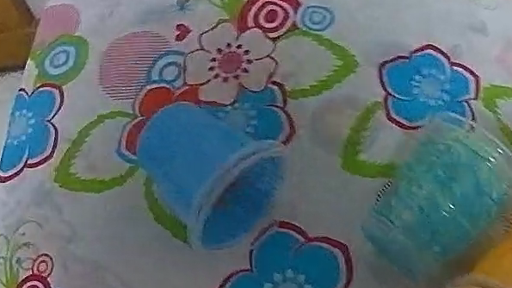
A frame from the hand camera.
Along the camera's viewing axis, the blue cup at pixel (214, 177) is 27.2 centimetres out.
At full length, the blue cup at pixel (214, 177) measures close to 9.2 centimetres.
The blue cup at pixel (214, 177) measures 5.9 centimetres across.
